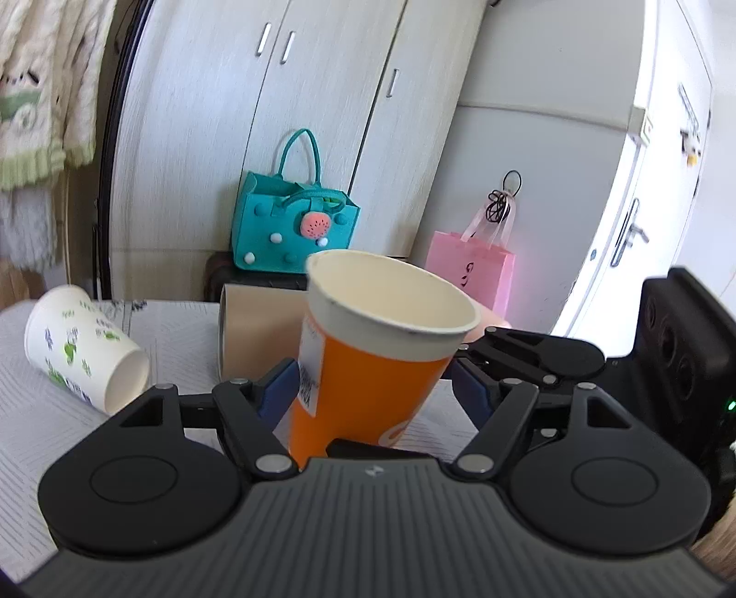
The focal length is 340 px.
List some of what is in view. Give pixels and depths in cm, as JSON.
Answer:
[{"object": "counter", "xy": [175, 331], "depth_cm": 27.4}, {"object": "white printed cup", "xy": [85, 350], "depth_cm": 15.2}, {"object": "pink bag", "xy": [469, 272], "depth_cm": 102.8}, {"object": "tan cup", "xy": [258, 327], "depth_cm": 22.4}, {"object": "teal bag", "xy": [295, 221], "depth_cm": 78.7}]

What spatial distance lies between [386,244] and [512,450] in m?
1.22

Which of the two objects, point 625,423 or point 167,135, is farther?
point 167,135

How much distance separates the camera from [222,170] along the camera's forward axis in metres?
0.81

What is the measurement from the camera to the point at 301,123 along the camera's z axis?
87.5 centimetres

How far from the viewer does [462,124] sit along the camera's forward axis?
3.827 ft

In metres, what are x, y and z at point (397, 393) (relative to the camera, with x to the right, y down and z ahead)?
(0.012, 0.048, 0.146)

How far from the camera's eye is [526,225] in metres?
0.94

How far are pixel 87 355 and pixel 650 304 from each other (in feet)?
1.05

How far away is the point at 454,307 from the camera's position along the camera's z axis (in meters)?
0.18

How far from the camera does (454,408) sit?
0.31 metres

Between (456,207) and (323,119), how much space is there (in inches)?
22.28

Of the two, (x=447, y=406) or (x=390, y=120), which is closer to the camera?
(x=447, y=406)

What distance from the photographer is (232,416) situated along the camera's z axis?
0.08m

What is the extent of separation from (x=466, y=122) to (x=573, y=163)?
1.613 ft

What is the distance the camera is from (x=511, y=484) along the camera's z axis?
0.169 ft

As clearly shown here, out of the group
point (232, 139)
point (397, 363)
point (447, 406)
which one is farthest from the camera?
point (232, 139)

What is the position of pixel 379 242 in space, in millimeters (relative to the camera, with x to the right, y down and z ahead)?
(31, -154, 1245)
